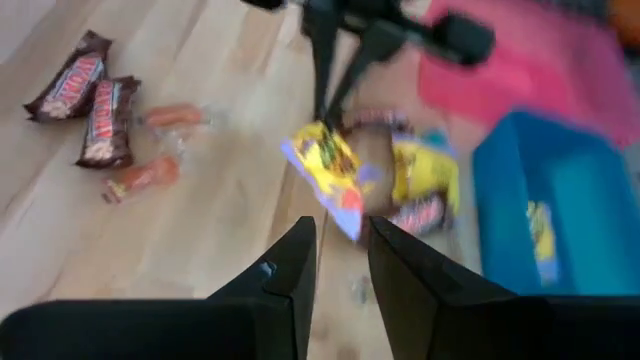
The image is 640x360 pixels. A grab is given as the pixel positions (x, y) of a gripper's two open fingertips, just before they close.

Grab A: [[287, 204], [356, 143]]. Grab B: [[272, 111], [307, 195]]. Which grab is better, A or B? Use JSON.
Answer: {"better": "A", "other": "finger_hits_object"}

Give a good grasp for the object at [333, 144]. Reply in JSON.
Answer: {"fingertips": [[296, 216], [364, 153]]}

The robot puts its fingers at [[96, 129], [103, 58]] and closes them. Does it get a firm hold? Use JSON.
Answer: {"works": false, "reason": "too_narrow"}

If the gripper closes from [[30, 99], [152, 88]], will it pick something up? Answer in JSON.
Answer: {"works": true}

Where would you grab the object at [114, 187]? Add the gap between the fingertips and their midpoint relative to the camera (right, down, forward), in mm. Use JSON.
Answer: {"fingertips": [[33, 132], [132, 74]], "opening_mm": 90, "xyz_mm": [-194, -64, 271]}

